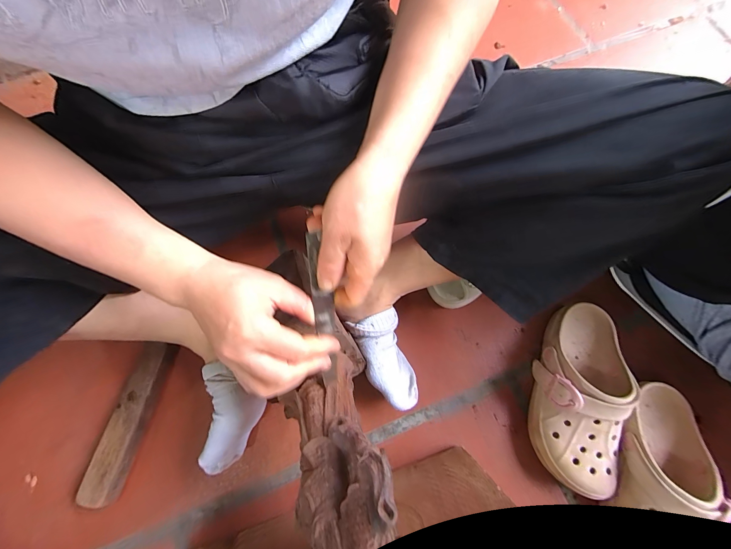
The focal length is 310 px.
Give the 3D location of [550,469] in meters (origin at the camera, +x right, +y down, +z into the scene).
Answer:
(0.242, 0.256, 0.405)

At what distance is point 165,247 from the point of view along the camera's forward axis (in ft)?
0.820

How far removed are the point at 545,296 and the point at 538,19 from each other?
734 mm

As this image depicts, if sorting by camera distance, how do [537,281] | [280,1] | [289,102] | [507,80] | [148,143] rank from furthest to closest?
[537,281] > [507,80] > [148,143] > [289,102] > [280,1]

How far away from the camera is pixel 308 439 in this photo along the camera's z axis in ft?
0.851

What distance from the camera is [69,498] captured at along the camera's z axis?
43.9cm

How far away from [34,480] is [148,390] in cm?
20.5

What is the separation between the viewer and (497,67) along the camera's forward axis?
0.310 meters

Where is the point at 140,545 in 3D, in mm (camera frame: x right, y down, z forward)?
(-310, 372, 425)

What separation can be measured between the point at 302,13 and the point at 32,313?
0.383m

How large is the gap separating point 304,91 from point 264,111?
0.034m

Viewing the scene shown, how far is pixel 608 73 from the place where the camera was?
268 millimetres

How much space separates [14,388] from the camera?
48.6 centimetres

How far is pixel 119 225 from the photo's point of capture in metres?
0.239

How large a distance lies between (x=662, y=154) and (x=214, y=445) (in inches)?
21.24

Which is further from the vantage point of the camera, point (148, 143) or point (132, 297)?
point (132, 297)

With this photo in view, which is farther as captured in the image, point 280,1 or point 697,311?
point 697,311

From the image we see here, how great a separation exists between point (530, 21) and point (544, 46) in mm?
96

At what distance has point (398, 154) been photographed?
232 mm

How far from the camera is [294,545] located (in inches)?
13.33

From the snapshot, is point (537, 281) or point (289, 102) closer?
point (289, 102)

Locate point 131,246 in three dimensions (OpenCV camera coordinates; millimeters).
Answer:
(-181, -21, 239)

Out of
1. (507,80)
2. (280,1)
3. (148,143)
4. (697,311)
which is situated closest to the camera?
(280,1)
